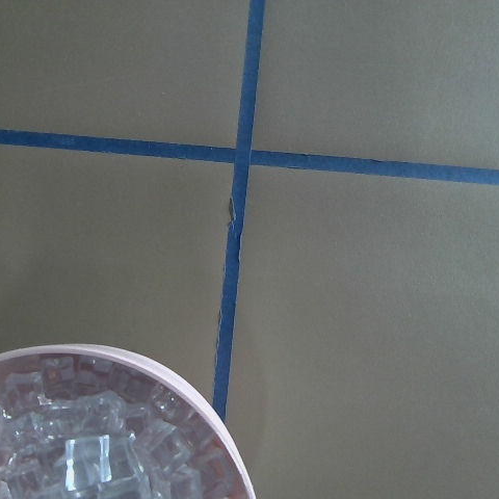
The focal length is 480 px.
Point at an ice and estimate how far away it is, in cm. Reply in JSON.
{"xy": [86, 452], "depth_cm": 27.9}
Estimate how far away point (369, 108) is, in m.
0.322
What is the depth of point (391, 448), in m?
0.329
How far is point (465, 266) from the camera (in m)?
0.323
